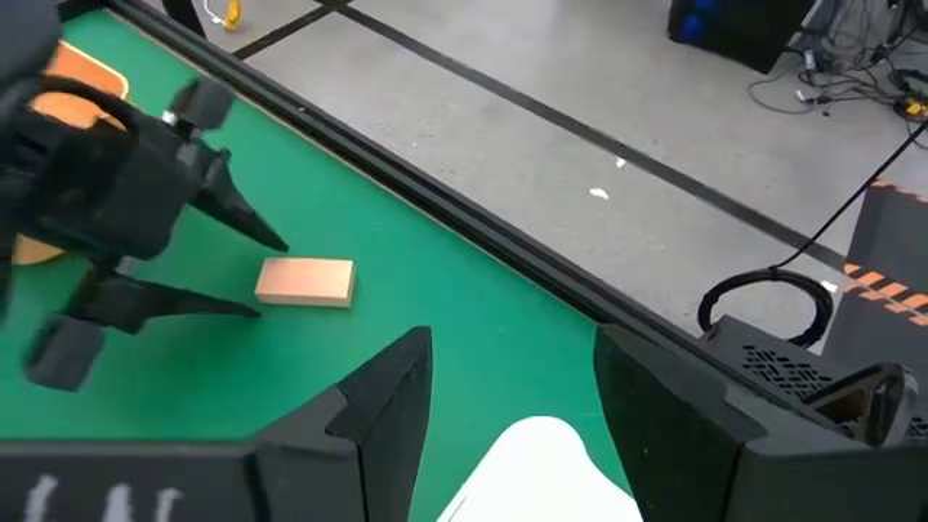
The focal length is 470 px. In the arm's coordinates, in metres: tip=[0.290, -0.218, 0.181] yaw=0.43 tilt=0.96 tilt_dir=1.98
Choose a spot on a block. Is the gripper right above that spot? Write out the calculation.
Block: pixel (305, 282)
Spot straight below the gripper: (486, 453)
Gap right in the image ~ -0.115 m
Gap up in the image ~ 0.122 m
Image right, in the arm's axes = (cos(yaw), sin(yaw)) = (cos(0.43), sin(0.43)) = (0.909, 0.417)
Image up, in the arm's axes = (-sin(yaw), cos(yaw)) = (-0.417, 0.909)
Move = gap right * image right + gap up * image up = -0.115 * (0.909, 0.417) + 0.122 * (-0.417, 0.909) = (-0.155, 0.063) m
New position = tip + move = (0.290, -0.218) + (-0.155, 0.063) = (0.135, -0.155) m
Length of the move = sqrt((-0.155)**2 + 0.063**2) = 0.167 m
Lined up (within 0.02 m)? 0.167 >= 0.02, so no
